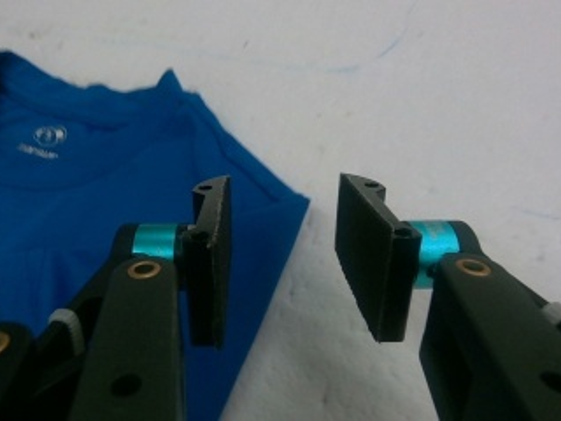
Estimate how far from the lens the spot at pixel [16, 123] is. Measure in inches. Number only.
7.4
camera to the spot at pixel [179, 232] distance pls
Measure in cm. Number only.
8.3
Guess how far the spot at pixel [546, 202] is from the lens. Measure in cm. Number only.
13.5
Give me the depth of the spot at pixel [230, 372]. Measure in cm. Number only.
11.5
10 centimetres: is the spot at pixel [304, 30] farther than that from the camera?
yes
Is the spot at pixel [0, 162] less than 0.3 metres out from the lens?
yes
